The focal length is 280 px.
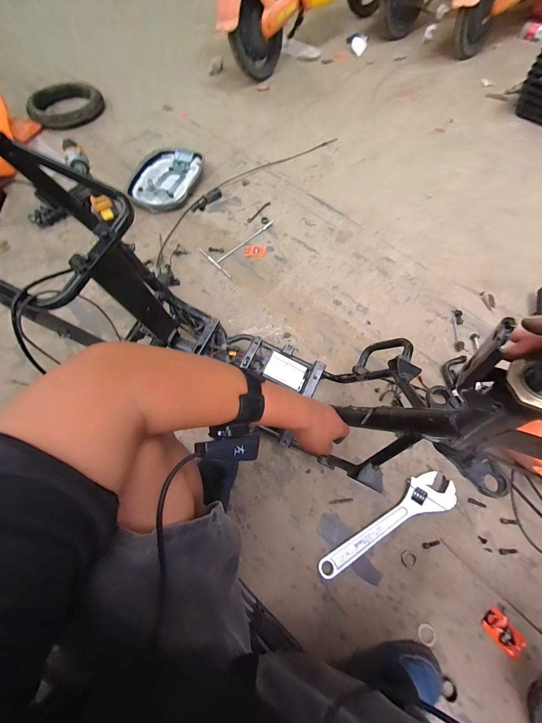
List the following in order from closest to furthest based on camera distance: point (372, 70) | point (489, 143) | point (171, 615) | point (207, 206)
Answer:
point (171, 615) → point (207, 206) → point (489, 143) → point (372, 70)

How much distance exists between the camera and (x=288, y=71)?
160.3cm

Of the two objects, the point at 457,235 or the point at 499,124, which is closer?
the point at 457,235

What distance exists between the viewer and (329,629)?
551mm

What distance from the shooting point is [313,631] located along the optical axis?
550 mm

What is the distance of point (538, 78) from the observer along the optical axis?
50.46 inches

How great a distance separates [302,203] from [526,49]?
190.6 cm

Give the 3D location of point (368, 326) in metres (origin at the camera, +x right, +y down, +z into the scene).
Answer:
(0.305, -0.108, 0.875)

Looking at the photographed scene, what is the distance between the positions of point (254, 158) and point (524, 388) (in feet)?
4.691

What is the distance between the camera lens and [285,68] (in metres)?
1.606

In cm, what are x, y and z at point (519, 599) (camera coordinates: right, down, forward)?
(51.8, 49.5, 58.4)

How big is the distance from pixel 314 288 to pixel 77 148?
863 mm

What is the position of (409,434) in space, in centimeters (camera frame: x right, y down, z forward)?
(20.7, 10.9, 41.7)

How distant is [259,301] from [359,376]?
0.439 metres

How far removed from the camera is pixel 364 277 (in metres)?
0.954

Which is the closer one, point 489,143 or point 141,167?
point 141,167

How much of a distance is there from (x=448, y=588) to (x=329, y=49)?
2.628 metres

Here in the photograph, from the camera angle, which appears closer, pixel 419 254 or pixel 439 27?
pixel 419 254

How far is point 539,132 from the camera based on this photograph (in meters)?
1.318

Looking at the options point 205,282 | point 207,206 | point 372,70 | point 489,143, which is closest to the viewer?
point 205,282

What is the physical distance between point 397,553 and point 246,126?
5.783 feet

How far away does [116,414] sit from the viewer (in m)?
0.211

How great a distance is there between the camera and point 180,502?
29.9 centimetres
